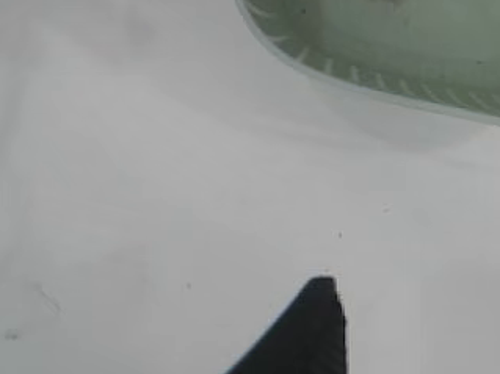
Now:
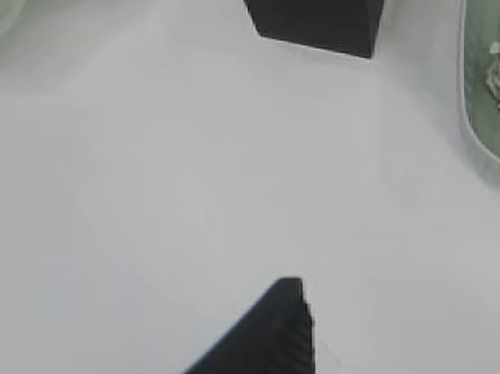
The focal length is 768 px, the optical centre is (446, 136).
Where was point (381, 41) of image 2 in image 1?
out of view
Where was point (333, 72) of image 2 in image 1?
out of view
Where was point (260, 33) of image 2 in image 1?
out of view
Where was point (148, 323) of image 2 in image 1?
out of view
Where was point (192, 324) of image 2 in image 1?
out of view
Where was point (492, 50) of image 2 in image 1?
out of view
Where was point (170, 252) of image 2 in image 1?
out of view
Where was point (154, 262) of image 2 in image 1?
out of view
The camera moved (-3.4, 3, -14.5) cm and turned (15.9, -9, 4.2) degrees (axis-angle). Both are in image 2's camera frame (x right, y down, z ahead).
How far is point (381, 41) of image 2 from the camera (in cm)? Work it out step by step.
Match in image 1: out of view, so can't triangulate
Depth by eye ≈ 48.0 cm
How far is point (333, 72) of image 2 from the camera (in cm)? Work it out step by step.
Match in image 1: out of view, so can't triangulate
Depth by eye ≈ 47.2 cm
